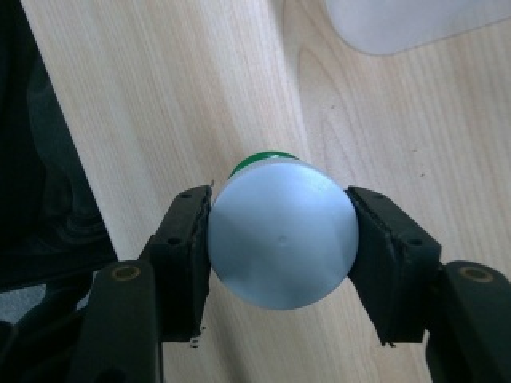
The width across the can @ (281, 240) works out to 3.8 centimeters.
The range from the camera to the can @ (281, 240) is 8.5 centimeters.
